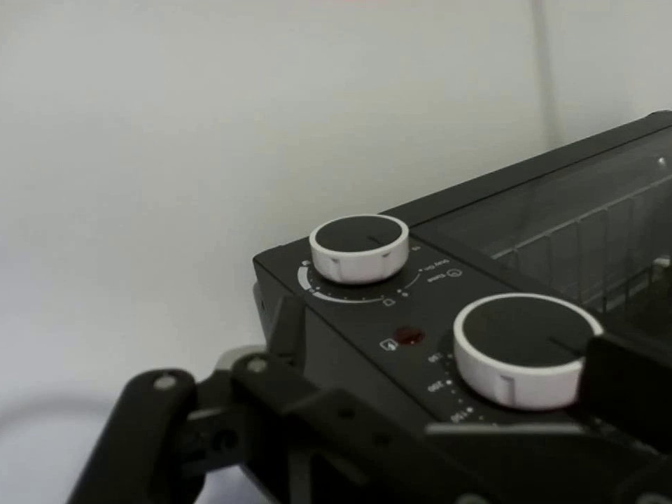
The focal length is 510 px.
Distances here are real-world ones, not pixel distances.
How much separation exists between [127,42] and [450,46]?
0.17 m

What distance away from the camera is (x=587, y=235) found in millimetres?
273

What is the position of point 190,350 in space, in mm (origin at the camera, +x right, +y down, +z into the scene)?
(-72, 49, 258)

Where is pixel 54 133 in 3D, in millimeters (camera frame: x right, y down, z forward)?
(-113, -48, 209)

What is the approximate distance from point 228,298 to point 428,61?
17.2cm

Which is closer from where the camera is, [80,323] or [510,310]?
[510,310]

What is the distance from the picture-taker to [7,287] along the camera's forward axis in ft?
0.70

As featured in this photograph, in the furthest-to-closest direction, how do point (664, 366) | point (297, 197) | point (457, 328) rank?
point (297, 197)
point (457, 328)
point (664, 366)

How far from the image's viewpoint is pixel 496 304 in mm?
160

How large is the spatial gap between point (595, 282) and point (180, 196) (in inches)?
8.86

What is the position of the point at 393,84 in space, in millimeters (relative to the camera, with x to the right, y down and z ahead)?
(31, -92, 282)

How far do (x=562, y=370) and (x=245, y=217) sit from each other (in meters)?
0.17

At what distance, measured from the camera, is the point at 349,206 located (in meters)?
0.29

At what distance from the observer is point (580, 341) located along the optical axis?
14.2 centimetres

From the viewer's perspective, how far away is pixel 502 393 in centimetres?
13.7

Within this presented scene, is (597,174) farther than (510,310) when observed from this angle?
Yes

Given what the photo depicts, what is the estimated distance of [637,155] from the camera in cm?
32.7

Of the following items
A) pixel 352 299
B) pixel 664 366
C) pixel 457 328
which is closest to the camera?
pixel 664 366

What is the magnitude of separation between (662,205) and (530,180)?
0.08 meters

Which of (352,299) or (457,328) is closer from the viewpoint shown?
(457,328)

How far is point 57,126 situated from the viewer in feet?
0.69

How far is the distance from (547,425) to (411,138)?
0.648 ft

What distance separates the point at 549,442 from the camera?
0.09 metres
